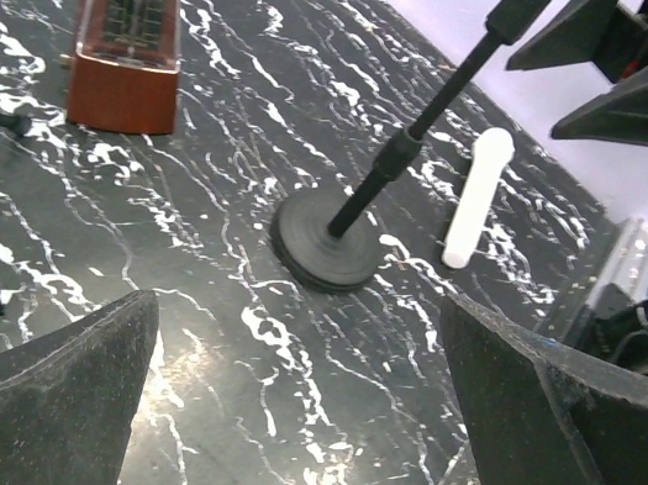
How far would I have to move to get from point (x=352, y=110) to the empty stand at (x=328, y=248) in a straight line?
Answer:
Approx. 9.0 inches.
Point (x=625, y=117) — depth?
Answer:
Approx. 13.9 inches.
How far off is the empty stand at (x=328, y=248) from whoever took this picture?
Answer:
Approx. 17.1 inches.
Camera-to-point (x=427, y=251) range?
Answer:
Approx. 20.2 inches.
